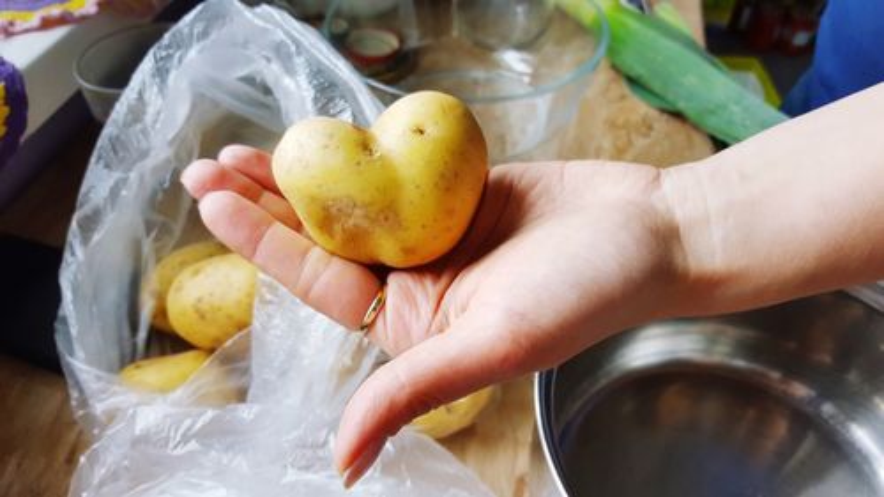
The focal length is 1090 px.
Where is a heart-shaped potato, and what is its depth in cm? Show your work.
Position in the image: (386, 179)
Edge pixels: (283, 193), (487, 167)
Apparent span = sqrt((487 - 283)^2 + (193 - 167)^2) = 206 px
True span ≈ 6.8 cm
Distance from the camera = focal length * true span / apparent span = 1090 * 6.8 / 206 = 36.0 cm
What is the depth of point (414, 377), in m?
0.312
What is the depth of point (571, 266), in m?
0.338
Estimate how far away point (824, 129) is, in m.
0.368
